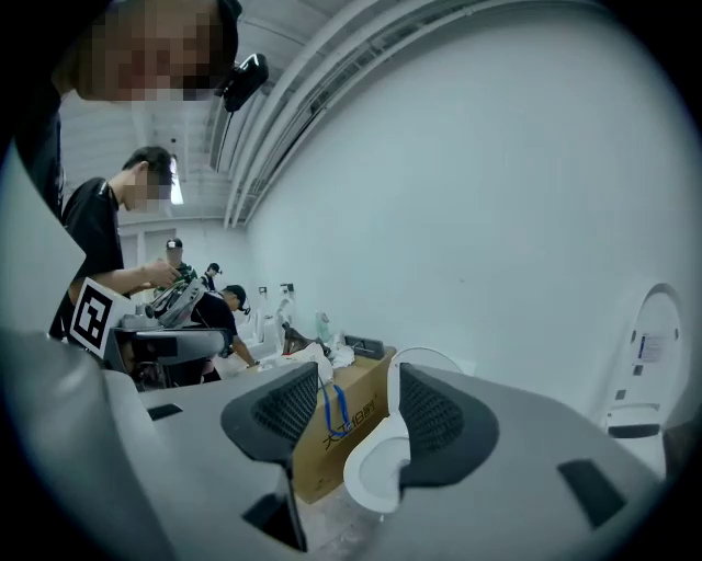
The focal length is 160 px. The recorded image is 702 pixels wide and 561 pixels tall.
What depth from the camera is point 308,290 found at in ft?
5.527

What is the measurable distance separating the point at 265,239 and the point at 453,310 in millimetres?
2819

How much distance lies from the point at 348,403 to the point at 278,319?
3.849 feet

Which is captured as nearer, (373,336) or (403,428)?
(403,428)

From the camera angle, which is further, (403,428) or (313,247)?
(313,247)

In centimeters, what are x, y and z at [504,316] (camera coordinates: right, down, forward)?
(62.5, 13.9, 54.3)

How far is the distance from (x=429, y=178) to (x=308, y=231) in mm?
1171

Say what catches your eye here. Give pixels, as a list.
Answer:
- toilet bowl [372,470]

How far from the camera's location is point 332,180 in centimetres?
120.6

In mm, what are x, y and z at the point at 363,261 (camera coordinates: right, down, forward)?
(68, -141, 1087)

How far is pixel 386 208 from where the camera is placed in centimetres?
89.9

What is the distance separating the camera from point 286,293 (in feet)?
6.739

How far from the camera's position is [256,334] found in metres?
2.335

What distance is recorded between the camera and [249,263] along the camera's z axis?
375.1 cm

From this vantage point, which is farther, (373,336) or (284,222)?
(284,222)

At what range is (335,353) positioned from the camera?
944 millimetres

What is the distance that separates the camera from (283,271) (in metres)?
2.130

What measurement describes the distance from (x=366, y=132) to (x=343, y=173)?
0.339m
